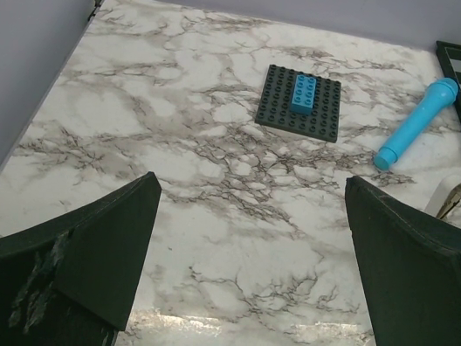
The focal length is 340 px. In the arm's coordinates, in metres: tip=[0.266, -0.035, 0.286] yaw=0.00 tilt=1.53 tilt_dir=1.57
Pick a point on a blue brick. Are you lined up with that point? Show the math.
Blue brick: pixel (304, 88)
Going straight down, the gripper lands at: (217, 310)
Error right in the image: about 0.106 m
Error up in the image: about 0.315 m
Image right, in the arm's axes = (cos(yaw), sin(yaw)) = (cos(0.00), sin(0.00)) = (1.000, 0.000)
Image up, in the arm's axes = (-sin(yaw), cos(yaw)) = (0.000, 1.000)
Move = error right * image right + error up * image up = 0.106 * (1.000, 0.000) + 0.315 * (0.000, 1.000) = (0.106, 0.315) m
New position = tip + move = (0.266, -0.035) + (0.106, 0.315) = (0.372, 0.280) m
Length of the move = sqrt(0.106^2 + 0.315^2) = 0.332 m
Lined up (within 0.02 m)? 0.332 >= 0.02, so no
